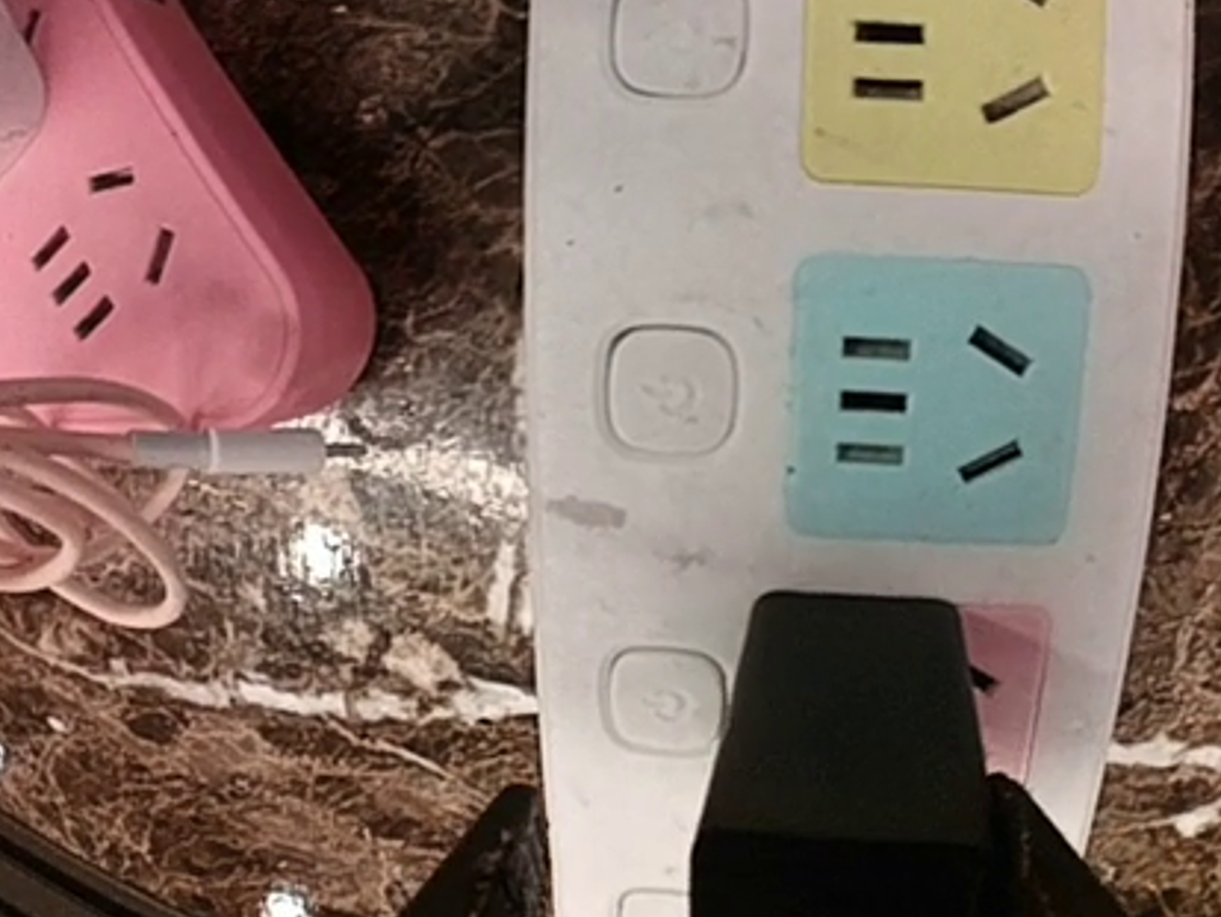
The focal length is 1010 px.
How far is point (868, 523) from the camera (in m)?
0.12
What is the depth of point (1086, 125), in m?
0.11
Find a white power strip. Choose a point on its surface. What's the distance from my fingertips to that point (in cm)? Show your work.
Where the fingertips would meet: at (758, 830), depth ≈ 9.4 cm
White power strip: at (856, 131), depth ≈ 11.0 cm
Forward = object depth - fingertip depth = 11.0 - 9.4 = 1.6 cm
Right of the fingertips ≈ 1.1 cm
Down from the fingertips ≈ -7.3 cm
Straight-line distance = √(forward² + right² + down²) = √(1.6² + 1.1² + (-7.3)²) = 7.6 cm
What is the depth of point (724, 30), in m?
0.11
